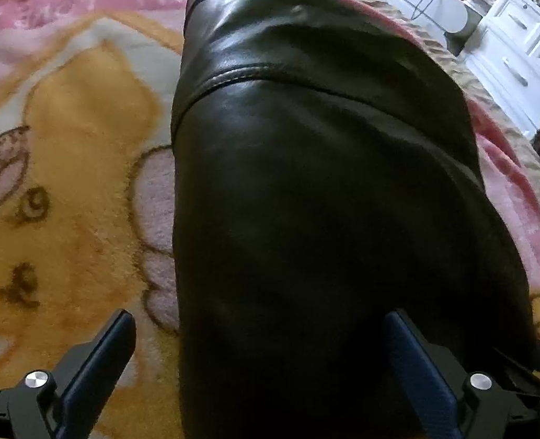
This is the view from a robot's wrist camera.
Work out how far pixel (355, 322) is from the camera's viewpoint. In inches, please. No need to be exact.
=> 4
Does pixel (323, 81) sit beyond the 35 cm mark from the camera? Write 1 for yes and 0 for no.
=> 0
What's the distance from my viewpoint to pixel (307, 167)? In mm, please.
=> 114
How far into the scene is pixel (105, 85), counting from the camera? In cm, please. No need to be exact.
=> 23
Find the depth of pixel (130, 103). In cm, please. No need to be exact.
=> 23
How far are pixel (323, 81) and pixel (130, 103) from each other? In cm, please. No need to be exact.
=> 16
